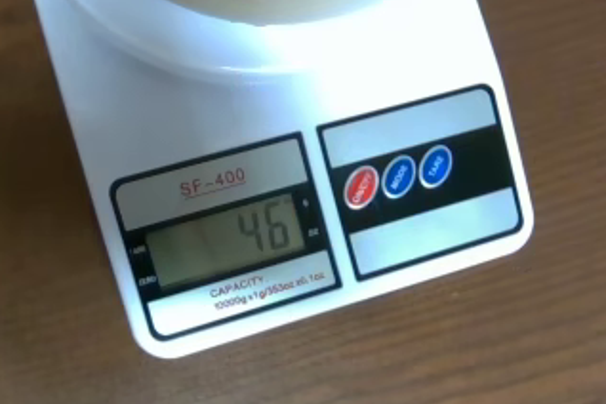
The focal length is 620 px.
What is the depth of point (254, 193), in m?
0.208
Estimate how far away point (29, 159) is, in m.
0.219
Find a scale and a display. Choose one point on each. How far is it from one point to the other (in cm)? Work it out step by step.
Scale: at (300, 147), depth ≈ 21.0 cm
Display: at (250, 235), depth ≈ 20.9 cm
Gap across the image ≈ 3.4 cm
Depth gap = 21.0 − 20.9 = 0.1 cm
Straight-line distance = √(gap across the image² + depth gap²) = √(3.4² + 0.1²) = 3.4 cm
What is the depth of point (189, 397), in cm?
21.9
